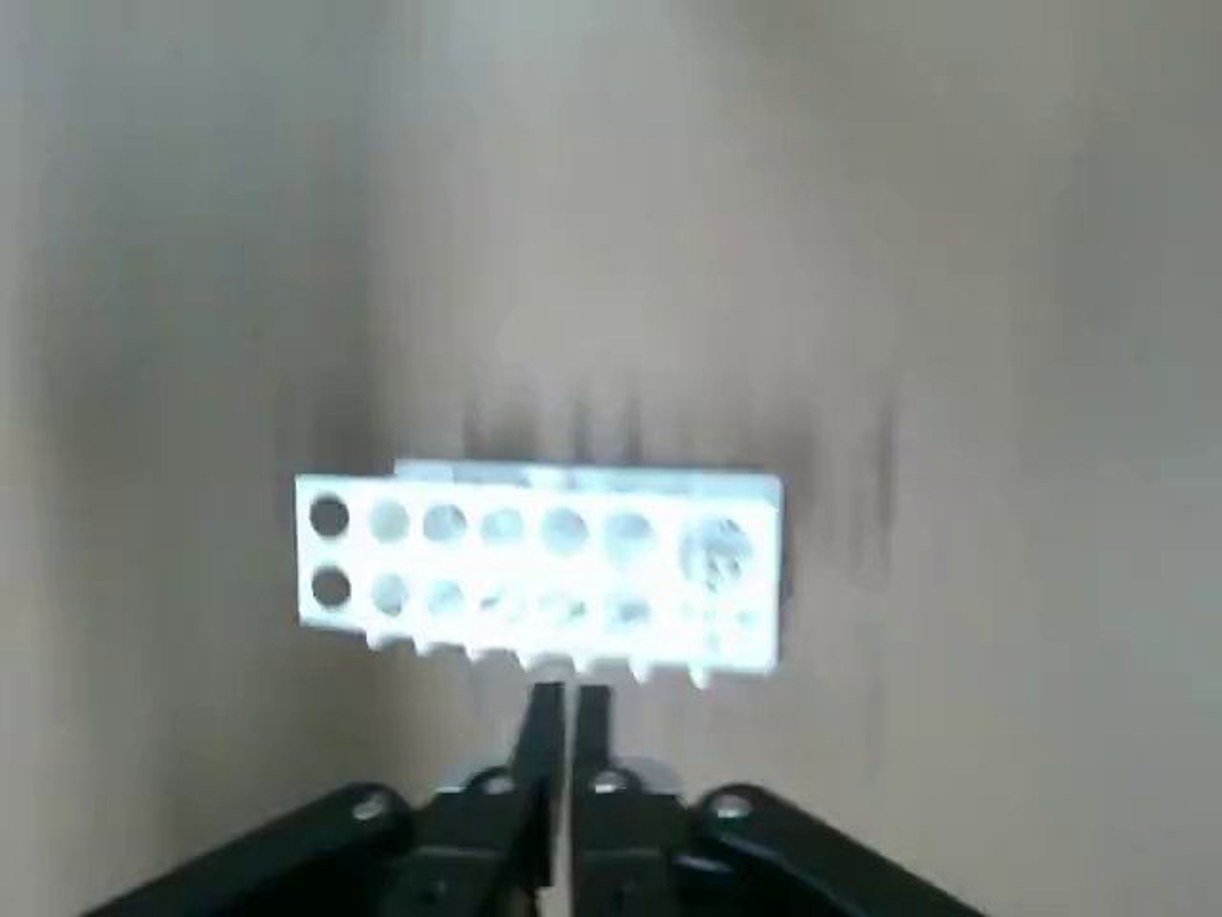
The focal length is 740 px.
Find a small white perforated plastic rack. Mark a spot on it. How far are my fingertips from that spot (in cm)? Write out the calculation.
Where the fingertips would meet: pixel (573, 721), depth ≈ 15.6 cm
Small white perforated plastic rack: pixel (646, 568), depth ≈ 30.6 cm
Ahead = object depth - fingertip depth = 30.6 - 15.6 = 15.0 cm
Right of the fingertips ≈ 2.2 cm
Down from the fingertips ≈ -1.1 cm
Distance = √(ahead² + right² + down²) = √(15.0² + 2.2² + (-1.1)²) = 15.2 cm
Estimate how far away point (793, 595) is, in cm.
38.6
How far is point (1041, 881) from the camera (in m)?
0.368
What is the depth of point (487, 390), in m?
0.421
